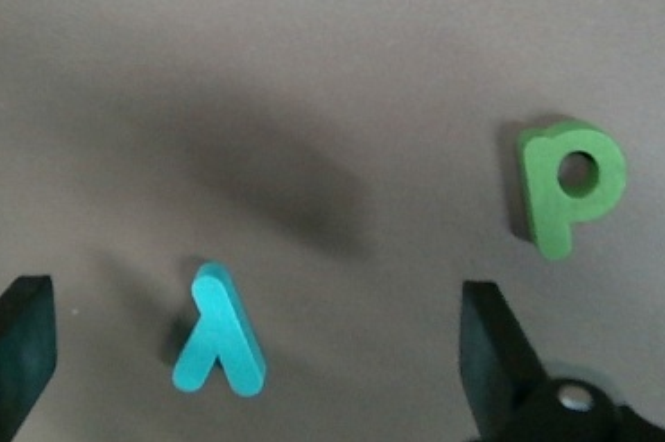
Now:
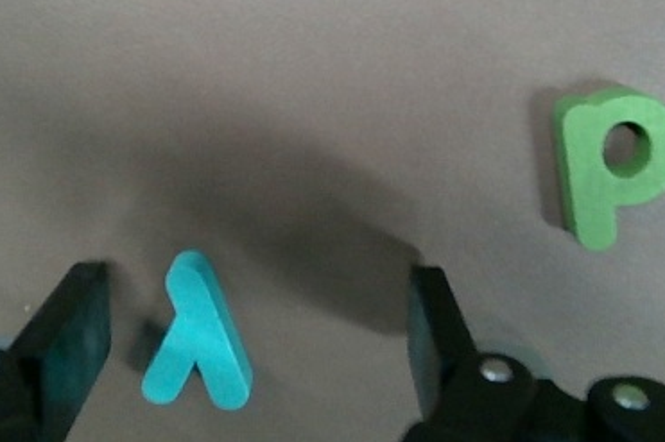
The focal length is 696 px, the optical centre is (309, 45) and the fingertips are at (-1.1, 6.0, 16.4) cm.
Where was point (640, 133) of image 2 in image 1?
[590, 160]
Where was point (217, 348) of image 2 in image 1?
[236, 343]
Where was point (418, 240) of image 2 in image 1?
[408, 251]
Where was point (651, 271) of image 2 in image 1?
[604, 276]
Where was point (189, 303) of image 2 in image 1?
[211, 306]
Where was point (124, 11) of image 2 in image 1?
[154, 62]
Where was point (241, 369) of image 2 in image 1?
[255, 361]
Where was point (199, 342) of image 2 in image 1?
[220, 339]
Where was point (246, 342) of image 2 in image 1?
[260, 338]
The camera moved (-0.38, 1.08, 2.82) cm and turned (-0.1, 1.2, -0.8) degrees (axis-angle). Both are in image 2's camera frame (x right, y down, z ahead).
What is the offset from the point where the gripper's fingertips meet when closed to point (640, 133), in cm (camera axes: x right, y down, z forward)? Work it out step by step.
In image 1: (590, 160)
Lens distortion: small
Without the rotation = (590, 160) rotated by (0.1, -1.2, 0.8) degrees = (572, 162)
Shift in x = 572 - 640 = -68 px
Pixels from centre = 572 - 309 = 263 px
Depth = (focal length · move right - pixels from centre · move ahead) / shift = (696 · (-0.38) - 263 · 2.82) / (-68) = (-264.48 - 741.66) / (-68) = -1006.14 / (-68) = 14.8 cm
Right of the camera = (x - centre x) · depth / focal length = (640 - 309) · 14.8 / 696 = 7.0 cm
Down from the camera = (y - centre y) · depth / focal length = (133 - 45) · 14.8 / 696 = 1.9 cm
Offset = (right, down, depth) - fingertips = (7.0, 1.9, 14.8) - (-1.1, 6.0, 16.4) = (8.1, -4.1, -1.6) cm
Between the fingers? no
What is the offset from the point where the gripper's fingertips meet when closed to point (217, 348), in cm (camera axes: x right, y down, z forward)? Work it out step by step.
In image 1: (236, 343)
Lens distortion: small
Without the rotation = (236, 343) rotated by (0.1, -1.2, 0.8) degrees = (217, 341)
Shift in y = 341 - 348 = -7 px, too small to triangulate
Depth ≈ 15.0 cm
Right of the camera = (x - centre x) · depth / focal length = (217 - 309) · 15.0 / 696 = -2.0 cm
Down from the camera = (y - centre y) · depth / focal length = (348 - 45) · 15.0 / 696 = 6.5 cm
Offset = (right, down, depth) - fingertips = (-2.0, 6.5, 15.0) - (-1.1, 6.0, 16.4) = (-0.9, 0.5, -1.4) cm
Between the fingers? yes
